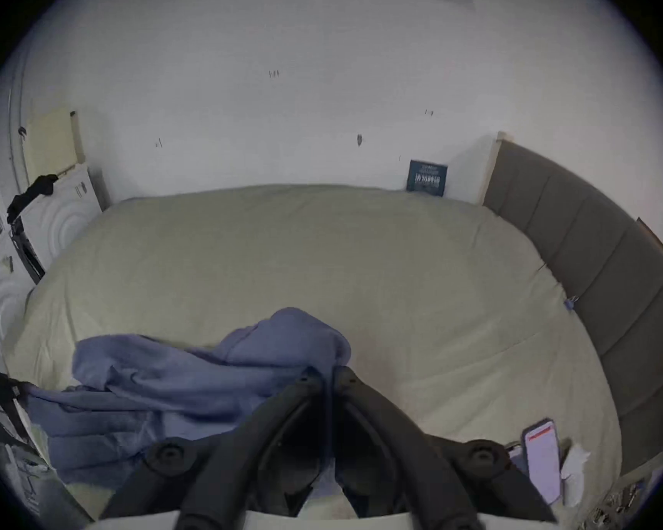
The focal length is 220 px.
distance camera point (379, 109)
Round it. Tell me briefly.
Approximately 71cm.
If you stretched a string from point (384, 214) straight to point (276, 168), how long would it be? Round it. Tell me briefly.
About 54cm apart.
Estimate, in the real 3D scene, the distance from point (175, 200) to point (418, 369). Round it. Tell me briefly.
108cm
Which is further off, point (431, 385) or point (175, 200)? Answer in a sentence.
It would be point (175, 200).
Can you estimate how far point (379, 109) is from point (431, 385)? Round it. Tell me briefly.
Just about 90cm.
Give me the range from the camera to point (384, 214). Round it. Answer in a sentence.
I'd say 65cm.
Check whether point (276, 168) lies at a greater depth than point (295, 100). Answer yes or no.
yes
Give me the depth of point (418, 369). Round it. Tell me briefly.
Roughly 28cm.
